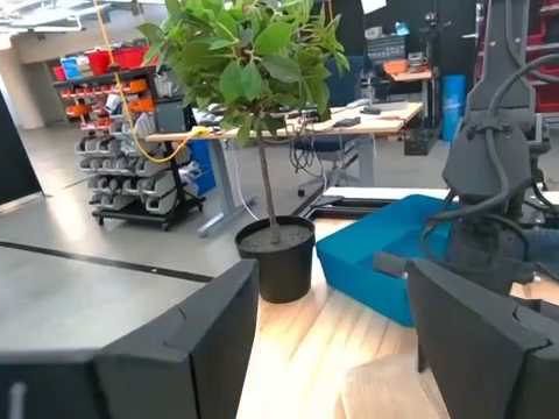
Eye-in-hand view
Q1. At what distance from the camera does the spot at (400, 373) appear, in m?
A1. 0.4 m.

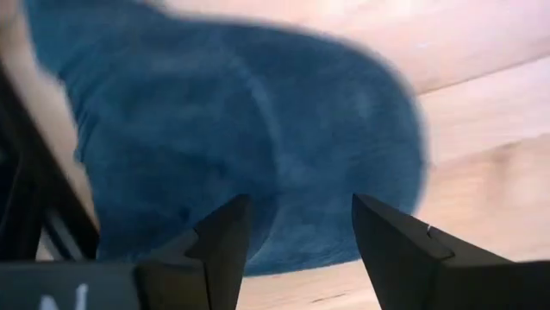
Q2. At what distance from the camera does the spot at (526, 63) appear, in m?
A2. 0.2 m.

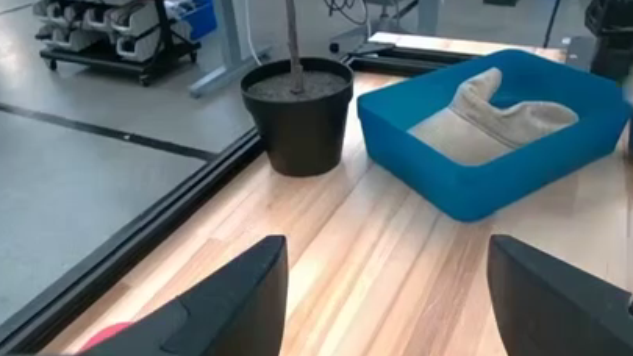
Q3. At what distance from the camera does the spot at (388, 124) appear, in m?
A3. 0.5 m.

